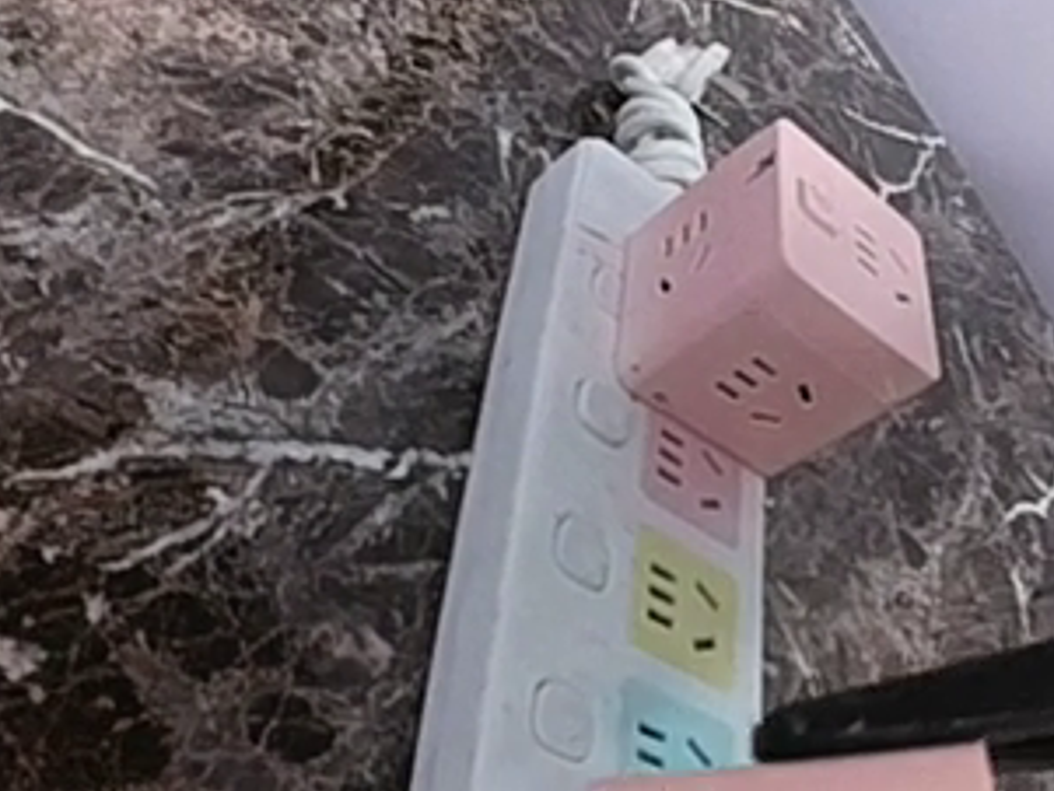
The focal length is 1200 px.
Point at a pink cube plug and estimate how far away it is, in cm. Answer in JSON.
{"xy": [775, 327], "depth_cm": 28.1}
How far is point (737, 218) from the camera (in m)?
0.290
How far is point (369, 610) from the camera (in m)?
0.256
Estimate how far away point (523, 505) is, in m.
0.260
